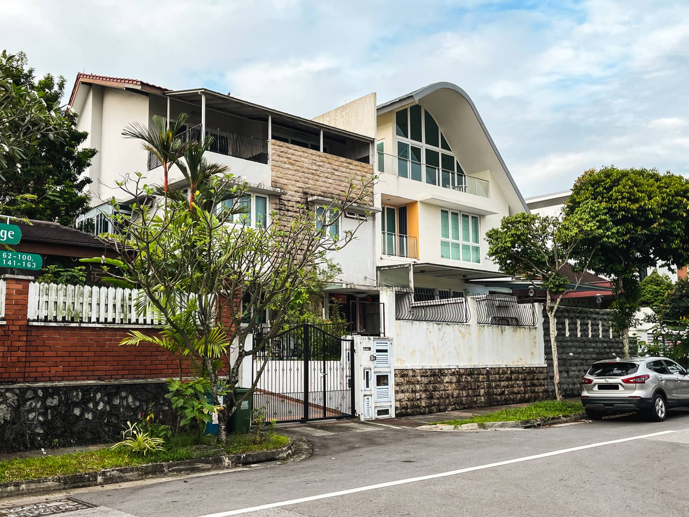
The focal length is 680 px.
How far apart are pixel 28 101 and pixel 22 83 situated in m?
7.85

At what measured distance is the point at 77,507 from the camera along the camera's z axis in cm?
721

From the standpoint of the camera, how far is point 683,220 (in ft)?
67.2

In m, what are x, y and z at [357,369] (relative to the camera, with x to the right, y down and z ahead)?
(0.31, 2.63, 16.00)

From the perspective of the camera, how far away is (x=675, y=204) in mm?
20265

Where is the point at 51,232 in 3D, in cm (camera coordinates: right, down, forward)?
(-728, -64, 1651)

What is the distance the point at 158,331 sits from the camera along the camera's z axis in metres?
12.0

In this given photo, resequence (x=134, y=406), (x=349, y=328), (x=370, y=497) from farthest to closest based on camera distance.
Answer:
(x=349, y=328) > (x=134, y=406) > (x=370, y=497)

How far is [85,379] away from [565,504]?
25.0ft

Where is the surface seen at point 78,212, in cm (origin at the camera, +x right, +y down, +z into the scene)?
(-878, -152, 2199)

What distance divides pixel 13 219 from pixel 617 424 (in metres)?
13.5

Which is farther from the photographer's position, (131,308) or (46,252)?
(46,252)

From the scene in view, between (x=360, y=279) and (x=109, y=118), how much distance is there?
427 inches

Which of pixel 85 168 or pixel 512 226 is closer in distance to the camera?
pixel 512 226

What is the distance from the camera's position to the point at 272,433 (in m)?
12.2

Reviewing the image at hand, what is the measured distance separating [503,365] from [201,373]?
11.6 meters

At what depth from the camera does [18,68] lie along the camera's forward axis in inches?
625

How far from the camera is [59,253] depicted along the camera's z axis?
16.3 metres

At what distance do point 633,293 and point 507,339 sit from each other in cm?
420

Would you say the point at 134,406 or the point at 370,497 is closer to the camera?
the point at 370,497

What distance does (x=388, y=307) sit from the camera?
1682cm

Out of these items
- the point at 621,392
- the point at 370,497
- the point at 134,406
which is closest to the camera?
the point at 370,497

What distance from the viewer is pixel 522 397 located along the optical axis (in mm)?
20866
